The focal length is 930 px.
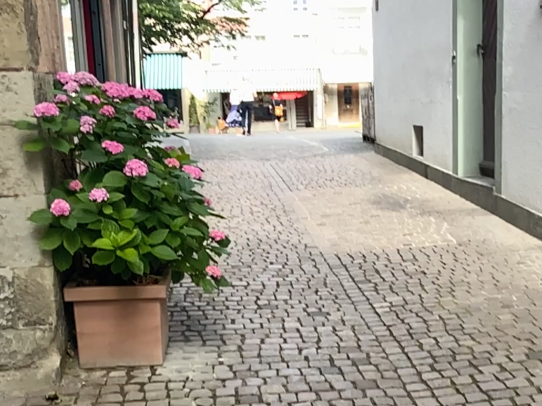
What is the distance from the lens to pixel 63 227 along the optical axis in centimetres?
408

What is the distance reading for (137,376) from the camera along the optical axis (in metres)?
4.24

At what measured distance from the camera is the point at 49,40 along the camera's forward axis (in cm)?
422

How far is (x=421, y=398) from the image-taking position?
3.83 meters

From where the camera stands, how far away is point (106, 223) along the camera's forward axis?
13.3 feet

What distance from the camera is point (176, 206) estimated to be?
169 inches

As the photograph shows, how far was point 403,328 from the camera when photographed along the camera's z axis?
480cm

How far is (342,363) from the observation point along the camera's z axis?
4.31 meters

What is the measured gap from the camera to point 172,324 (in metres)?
4.99
